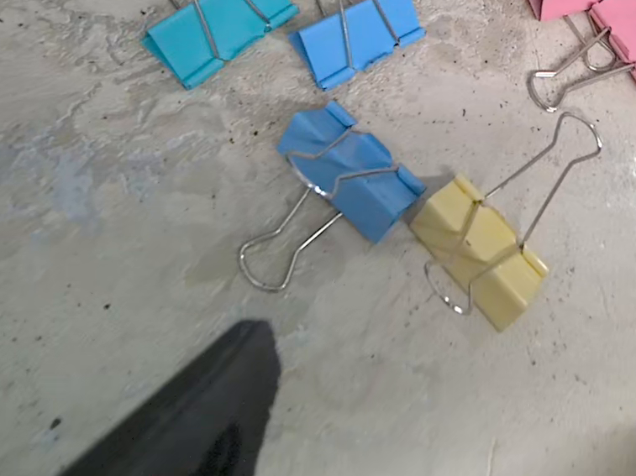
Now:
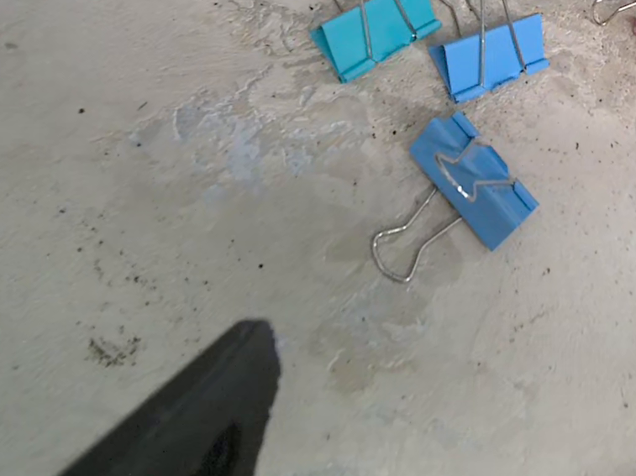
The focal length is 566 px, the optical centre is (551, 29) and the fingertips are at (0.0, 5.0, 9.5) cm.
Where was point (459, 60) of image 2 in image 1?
[319, 45]
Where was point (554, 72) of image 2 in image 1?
[434, 40]
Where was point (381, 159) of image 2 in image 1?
[243, 164]
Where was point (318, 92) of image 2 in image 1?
[159, 105]
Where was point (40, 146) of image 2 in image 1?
out of view
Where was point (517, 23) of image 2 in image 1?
out of view
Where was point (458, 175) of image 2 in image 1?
[328, 167]
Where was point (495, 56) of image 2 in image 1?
[362, 34]
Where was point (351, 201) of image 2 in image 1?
[211, 215]
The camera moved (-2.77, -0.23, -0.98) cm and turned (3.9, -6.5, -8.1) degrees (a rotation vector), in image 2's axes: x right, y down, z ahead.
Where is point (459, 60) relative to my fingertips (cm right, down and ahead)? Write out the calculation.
Match in image 1: (319, 45)
Lens distortion: small
With the camera's turn undone = (319, 45) rotated by (-3.9, 6.5, 8.1) degrees = (388, 55)
Shift in x = 388 − 459 = -71 px
Pixels from centre = 388 − 551 = -163 px
Depth = (focal length × move right − pixels from centre × move ahead) / shift = (566 × (-2.77) − (-163) × (-0.98)) / (-71) = (-1567.82 − 159.74) / (-71) = -1727.56 / (-71) = 24.3 cm
Right of the camera = (x − centre x) × depth / focal length = (459 − 551) × 24.3 / 566 = -3.9 cm
Down from the camera = (y − centre y) × depth / focal length = (60 − 29) × 24.3 / 566 = 1.3 cm
From the fingertips = (right, down, depth) − fingertips = (-3.9, 1.3, 24.3) − (0.0, 5.0, 9.5) = (-3.9, -3.7, 14.8) cm
Between the fingers? no
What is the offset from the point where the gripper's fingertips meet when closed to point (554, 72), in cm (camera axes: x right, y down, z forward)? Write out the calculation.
Match in image 1: (434, 40)
Lens distortion: small
With the camera's turn undone = (434, 40) rotated by (-3.9, 6.5, 8.1) degrees = (496, 66)
Shift in x = 496 − 554 = -58 px
Pixels from centre = 496 − 551 = -55 px
Depth = (focal length × move right − pixels from centre × move ahead) / shift = (566 × (-2.77) − (-55) × (-0.98)) / (-58) = (-1567.82 − 53.9) / (-58) = -1621.72 / (-58) = 28.0 cm
Right of the camera = (x − centre x) × depth / focal length = (554 − 551) × 28.0 / 566 = 0.1 cm
Down from the camera = (y − centre y) × depth / focal length = (72 − 29) × 28.0 / 566 = 2.1 cm
From the fingertips = (right, down, depth) − fingertips = (0.1, 2.1, 28.0) − (0.0, 5.0, 9.5) = (0.1, -2.9, 18.5) cm
Between the fingers? no
